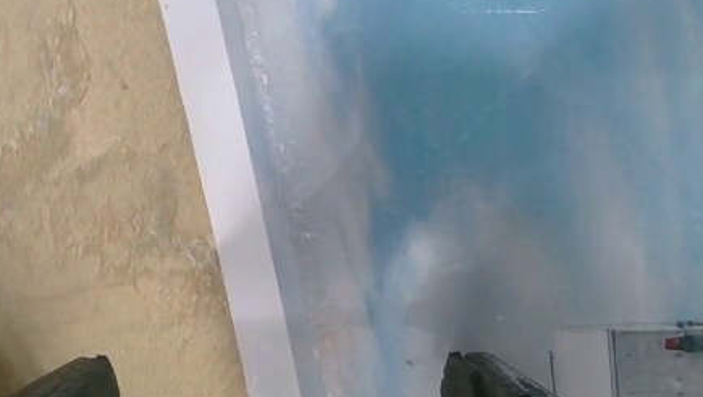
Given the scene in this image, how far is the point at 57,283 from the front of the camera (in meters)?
0.190

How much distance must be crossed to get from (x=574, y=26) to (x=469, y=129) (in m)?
0.027

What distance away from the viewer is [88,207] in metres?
0.181

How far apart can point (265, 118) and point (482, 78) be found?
0.048 metres

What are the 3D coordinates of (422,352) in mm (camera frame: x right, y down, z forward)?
(16, 35, 156)

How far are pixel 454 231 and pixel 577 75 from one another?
39mm

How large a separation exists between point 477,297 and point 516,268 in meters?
0.011

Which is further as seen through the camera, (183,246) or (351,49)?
(183,246)

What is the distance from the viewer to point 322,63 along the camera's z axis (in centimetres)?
14.9

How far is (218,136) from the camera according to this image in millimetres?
162

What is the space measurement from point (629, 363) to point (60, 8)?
0.502 feet

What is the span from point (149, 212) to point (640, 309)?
4.55 inches

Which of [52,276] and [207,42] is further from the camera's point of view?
[52,276]

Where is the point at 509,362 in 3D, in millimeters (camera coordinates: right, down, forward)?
(34, 36, 149)

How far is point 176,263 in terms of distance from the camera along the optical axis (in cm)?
17.5

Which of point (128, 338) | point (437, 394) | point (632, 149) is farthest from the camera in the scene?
point (128, 338)

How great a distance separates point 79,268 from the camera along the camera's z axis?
0.186m

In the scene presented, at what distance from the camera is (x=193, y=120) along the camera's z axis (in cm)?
16.3

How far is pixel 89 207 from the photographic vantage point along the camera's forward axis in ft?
0.592

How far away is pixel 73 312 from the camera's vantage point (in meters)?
0.191

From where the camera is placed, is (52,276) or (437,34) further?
(52,276)

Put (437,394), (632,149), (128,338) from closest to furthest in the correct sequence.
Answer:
(632,149)
(437,394)
(128,338)

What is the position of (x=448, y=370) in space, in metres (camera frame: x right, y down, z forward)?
(0.021, 0.038, 0.152)
